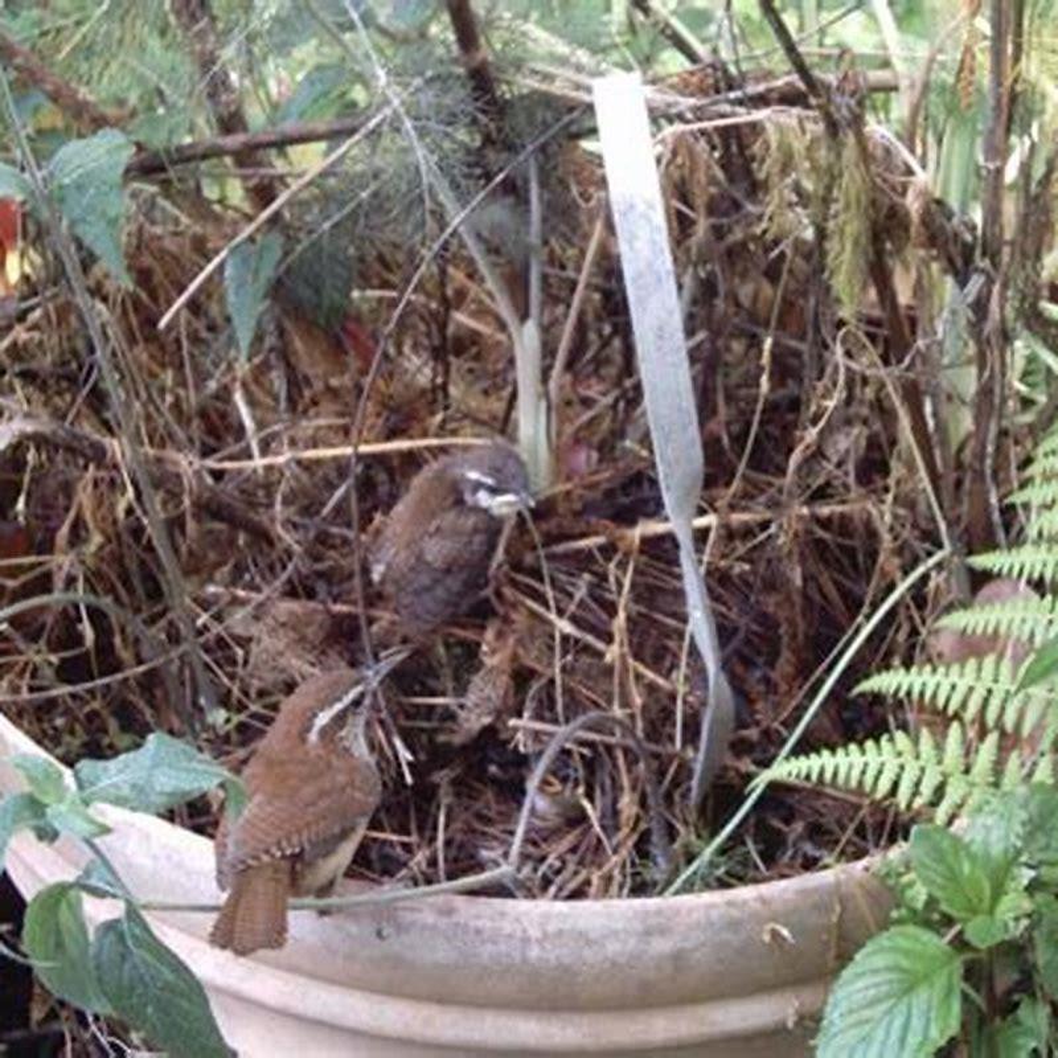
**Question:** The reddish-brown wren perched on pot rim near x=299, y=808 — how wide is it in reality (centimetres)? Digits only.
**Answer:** 5.2

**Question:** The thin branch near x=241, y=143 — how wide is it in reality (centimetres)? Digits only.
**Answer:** 0.9

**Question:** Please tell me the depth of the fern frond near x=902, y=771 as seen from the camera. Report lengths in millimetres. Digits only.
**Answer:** 1366

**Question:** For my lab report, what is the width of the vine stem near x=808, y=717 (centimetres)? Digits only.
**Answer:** 0.4

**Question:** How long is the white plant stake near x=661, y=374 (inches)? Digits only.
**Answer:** 11.1

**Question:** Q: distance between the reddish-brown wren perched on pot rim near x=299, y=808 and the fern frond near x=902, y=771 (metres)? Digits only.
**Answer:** 0.244

